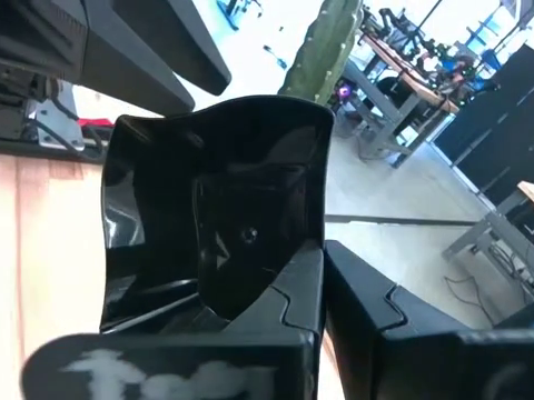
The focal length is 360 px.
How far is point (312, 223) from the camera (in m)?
0.120
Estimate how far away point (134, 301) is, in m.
0.138
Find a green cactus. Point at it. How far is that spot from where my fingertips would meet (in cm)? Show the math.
Where the fingertips would meet: at (329, 259), depth ≈ 10.9 cm
Green cactus: at (325, 49), depth ≈ 41.7 cm
Ahead = object depth − fingertip depth = 41.7 − 10.9 = 30.8 cm
Right of the fingertips ≈ 2.5 cm
Down from the fingertips ≈ -18.9 cm
Total distance = √(ahead² + right² + down²) = √(30.8² + 2.5² + (-18.9)²) = 36.2 cm
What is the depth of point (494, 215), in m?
2.803
